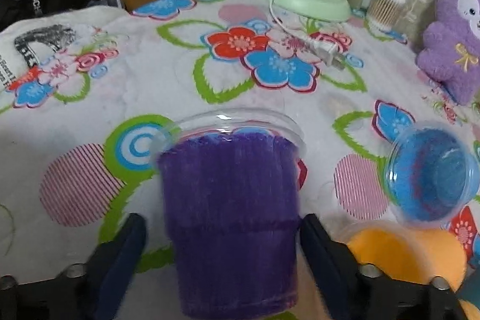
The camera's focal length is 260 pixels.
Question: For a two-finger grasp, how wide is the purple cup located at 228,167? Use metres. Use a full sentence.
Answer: The true width of the purple cup located at 228,167 is 0.055 m.

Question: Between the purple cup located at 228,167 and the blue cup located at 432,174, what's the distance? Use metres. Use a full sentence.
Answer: The distance separating the purple cup located at 228,167 and the blue cup located at 432,174 is roughly 0.172 m.

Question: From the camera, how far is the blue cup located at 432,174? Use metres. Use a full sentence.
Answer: Relative to the camera, the blue cup located at 432,174 sits at a depth of 0.156 m.

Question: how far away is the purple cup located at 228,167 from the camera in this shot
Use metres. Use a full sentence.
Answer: The purple cup located at 228,167 is at a depth of 0.097 m.

